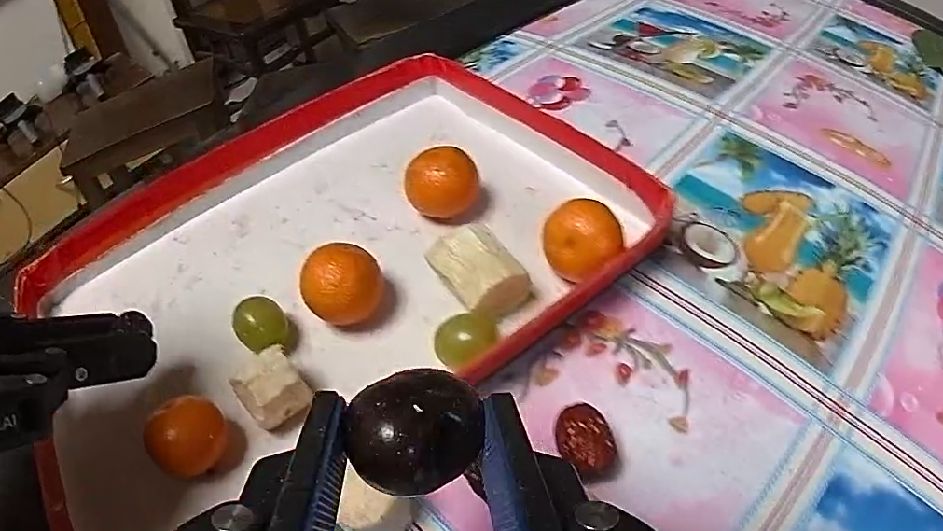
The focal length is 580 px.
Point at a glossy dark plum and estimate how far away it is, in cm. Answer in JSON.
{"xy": [417, 426], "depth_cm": 11.1}
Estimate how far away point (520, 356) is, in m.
0.233
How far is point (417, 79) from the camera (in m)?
0.368
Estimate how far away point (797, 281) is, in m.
0.230
